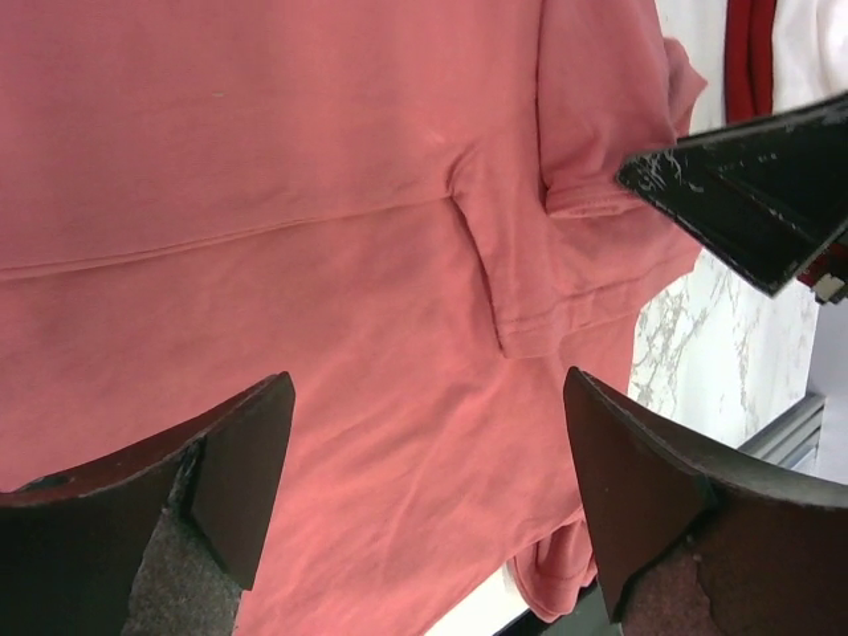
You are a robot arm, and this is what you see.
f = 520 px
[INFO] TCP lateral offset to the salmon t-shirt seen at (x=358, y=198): left by 2.8 cm
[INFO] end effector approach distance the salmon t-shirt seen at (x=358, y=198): 9.3 cm
